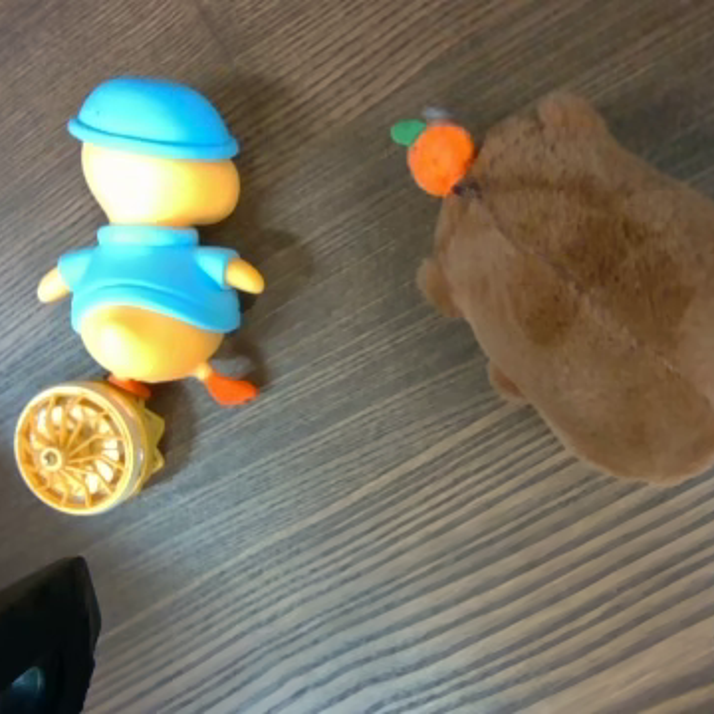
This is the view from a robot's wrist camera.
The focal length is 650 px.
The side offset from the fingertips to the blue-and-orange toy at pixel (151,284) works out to 88 millimetres to the left.
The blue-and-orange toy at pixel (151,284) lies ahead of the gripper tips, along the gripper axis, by 127 millimetres.
